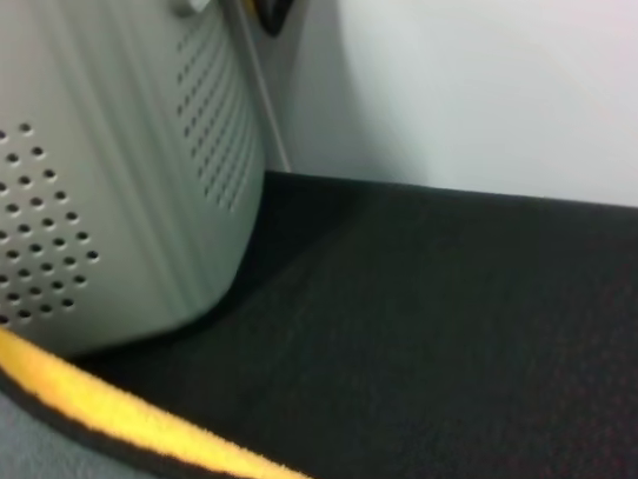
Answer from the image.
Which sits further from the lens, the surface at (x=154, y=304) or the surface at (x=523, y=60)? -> the surface at (x=523, y=60)
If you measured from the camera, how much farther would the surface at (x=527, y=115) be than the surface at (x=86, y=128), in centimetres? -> ~13.0 cm
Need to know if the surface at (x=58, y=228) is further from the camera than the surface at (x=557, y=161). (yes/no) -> no
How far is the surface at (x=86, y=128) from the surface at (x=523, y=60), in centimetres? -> ~24.4 cm
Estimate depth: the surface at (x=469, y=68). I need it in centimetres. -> ~42.5 cm
